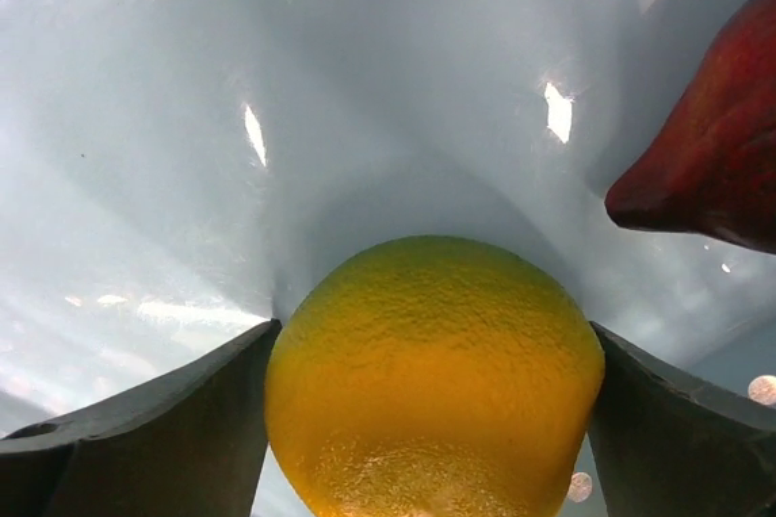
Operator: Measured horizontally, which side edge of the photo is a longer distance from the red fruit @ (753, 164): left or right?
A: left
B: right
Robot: A
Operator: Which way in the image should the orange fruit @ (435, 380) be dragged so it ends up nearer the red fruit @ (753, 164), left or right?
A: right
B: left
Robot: A
